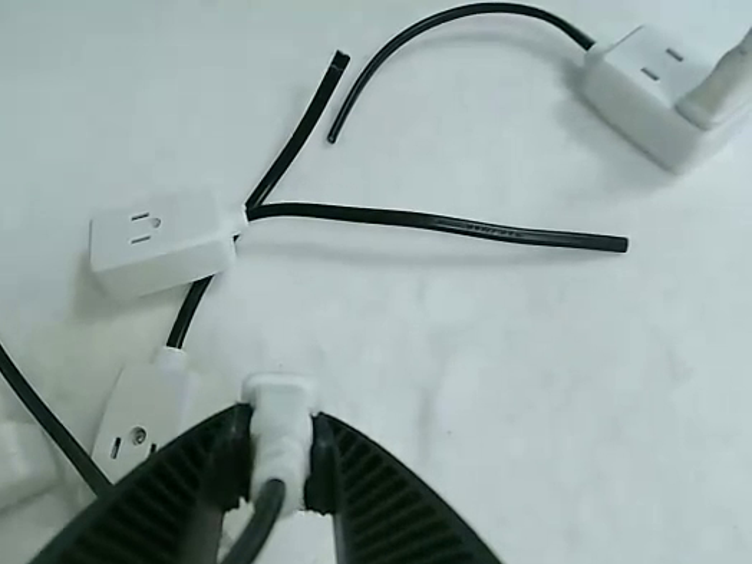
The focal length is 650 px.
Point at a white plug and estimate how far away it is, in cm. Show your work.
Pixel: (280, 447)
Edges: (253, 444), (310, 444)
Span in pixels = 310 - 253 = 57 px
Actual span ≈ 1.1 cm
Depth = focal length * actual span / span in pixels = 650 * 1.1 / 57 = 12.5 cm
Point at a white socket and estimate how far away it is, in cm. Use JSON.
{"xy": [144, 416], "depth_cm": 20.7}
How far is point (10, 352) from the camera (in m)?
0.246
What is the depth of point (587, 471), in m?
0.200
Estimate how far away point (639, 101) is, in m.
0.221
